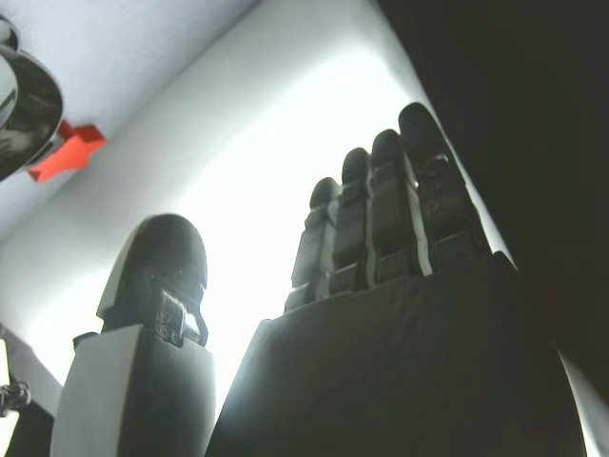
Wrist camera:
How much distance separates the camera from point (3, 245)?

34.0 centimetres, roughly.

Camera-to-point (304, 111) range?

About 26.3 centimetres from the camera.

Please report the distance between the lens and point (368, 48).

Somewhere near 24.4 centimetres.

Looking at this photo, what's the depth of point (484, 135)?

I'd estimate 28.9 centimetres.

